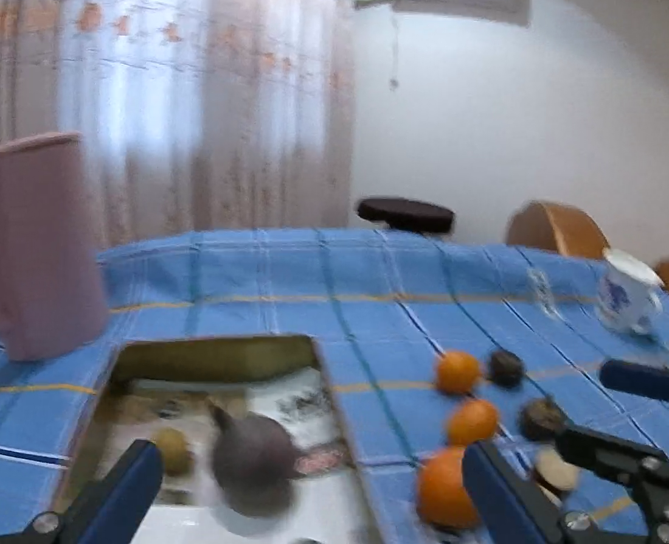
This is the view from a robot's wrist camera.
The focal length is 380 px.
- Taking the purple fruit near 255,458 as the reference, how far behind it is the pink jug near 24,245 in depth?
- roughly 91 mm
- Is the woven blue checked cloth near 261,269 more remote from the camera than the tin near 224,358?
- yes
- Camera distance of the surface at 431,110?
- roughly 2402 mm
- Camera-to-surface at 261,272 range?
- roughly 431 mm
- Is the surface at 259,248 more remote from the camera than the surface at 232,189?
- no
